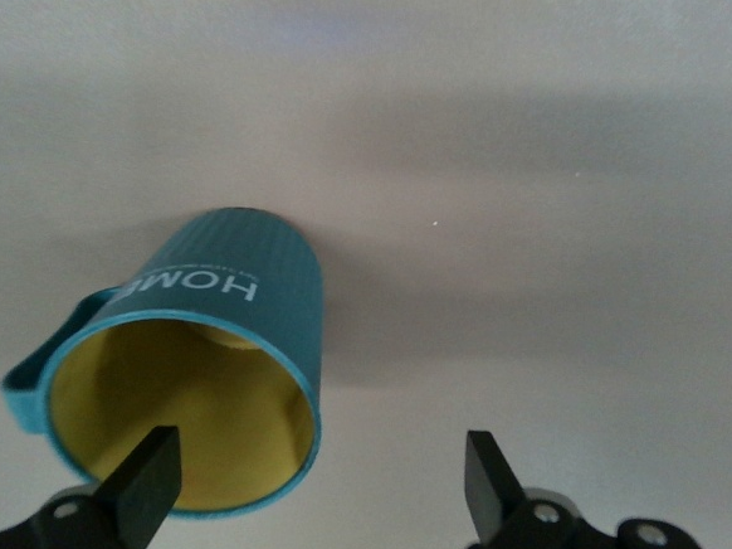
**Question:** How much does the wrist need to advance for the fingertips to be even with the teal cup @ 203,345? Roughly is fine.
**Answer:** 3 in

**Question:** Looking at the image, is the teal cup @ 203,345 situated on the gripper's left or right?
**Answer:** left

